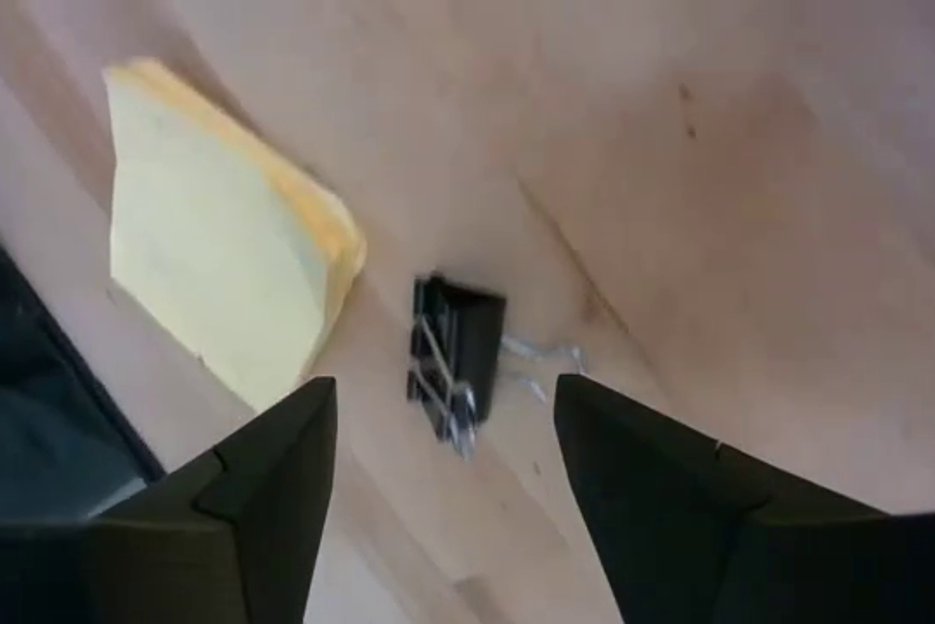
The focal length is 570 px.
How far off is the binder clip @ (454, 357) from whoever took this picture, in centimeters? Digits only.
12.2
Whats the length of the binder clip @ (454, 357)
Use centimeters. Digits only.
3.8
